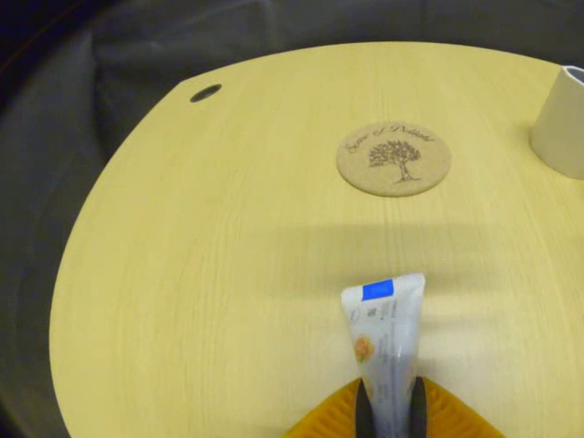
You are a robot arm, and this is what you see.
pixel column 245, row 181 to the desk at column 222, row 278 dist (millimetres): 102
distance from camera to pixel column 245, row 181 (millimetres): 262
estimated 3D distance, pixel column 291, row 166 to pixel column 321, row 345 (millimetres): 171
